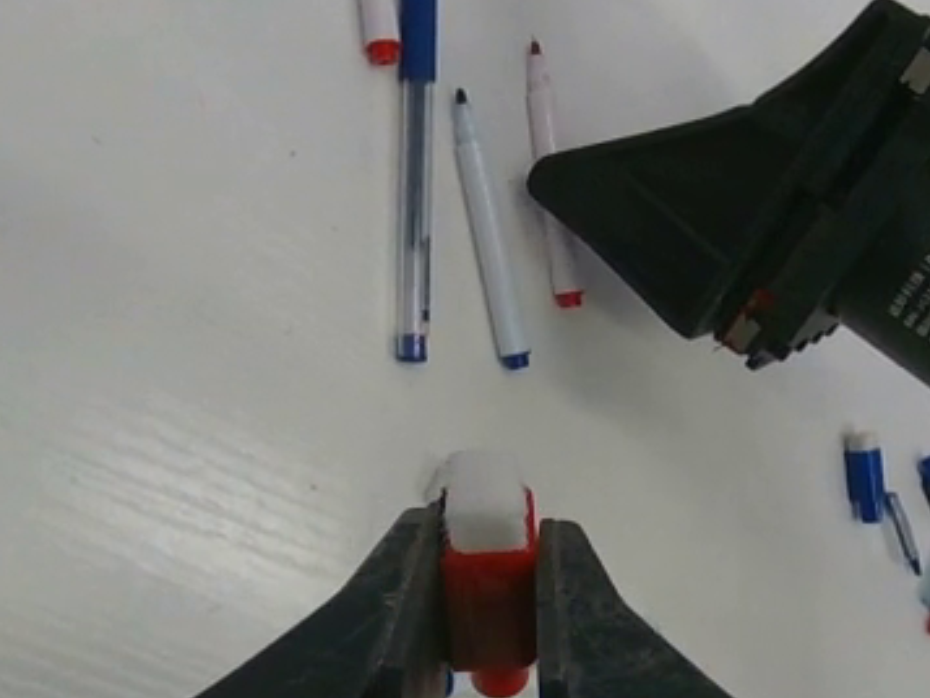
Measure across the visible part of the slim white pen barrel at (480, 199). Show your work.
Actual size ≈ 8.1 cm
Opposite edges: (460, 102), (515, 359)
Size in pixels = √((515 - 460)² + (359 - 102)²) = 263 px
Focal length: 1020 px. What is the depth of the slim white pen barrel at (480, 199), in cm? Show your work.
Depth = focal length · actual size / size in pixels = 1020 · 8.1 / 263 = 31.4 cm
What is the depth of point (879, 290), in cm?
26.7
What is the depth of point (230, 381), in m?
0.264
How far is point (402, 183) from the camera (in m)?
0.300
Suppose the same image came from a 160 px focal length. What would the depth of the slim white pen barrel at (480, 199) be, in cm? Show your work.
Depth = focal length · actual size / size in pixels = 160 · 8.1 / 263 = 4.9 cm
